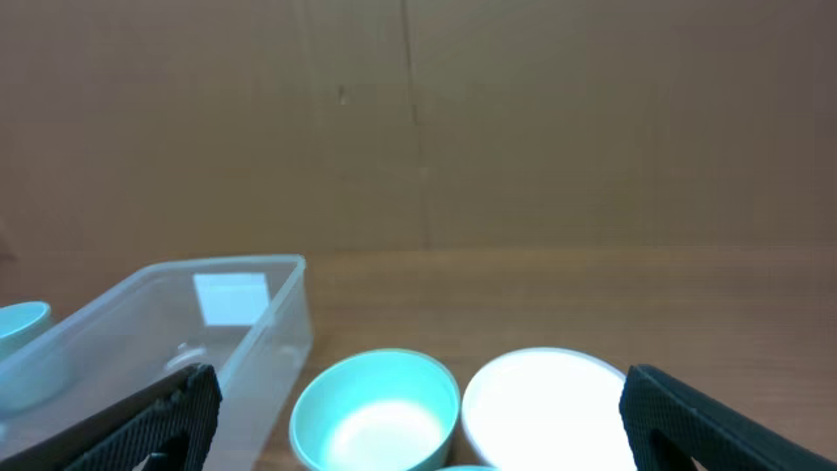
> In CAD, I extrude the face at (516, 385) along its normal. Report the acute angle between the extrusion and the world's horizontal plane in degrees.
27 deg
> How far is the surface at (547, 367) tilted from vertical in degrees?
28 deg
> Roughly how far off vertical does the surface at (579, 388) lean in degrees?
22 deg
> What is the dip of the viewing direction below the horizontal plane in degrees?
23 deg
